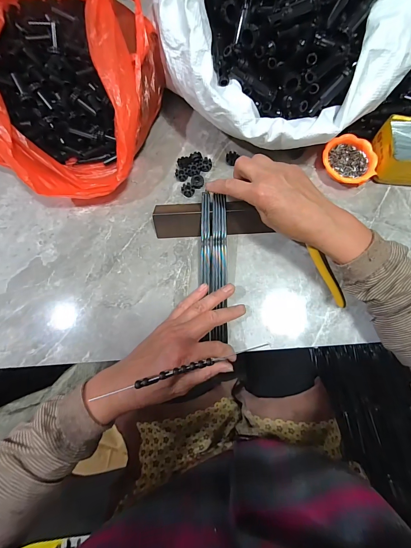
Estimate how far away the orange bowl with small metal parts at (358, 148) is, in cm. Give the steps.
Endpoints: (321, 160), (377, 160)
True size ~ 8.2 cm
Apparent size = 377 - 321 = 56 px
Focal length ~ 280 px
Distance from the camera = focal length * true size / apparent size = 280 * 8.2 / 56 = 41.0 cm
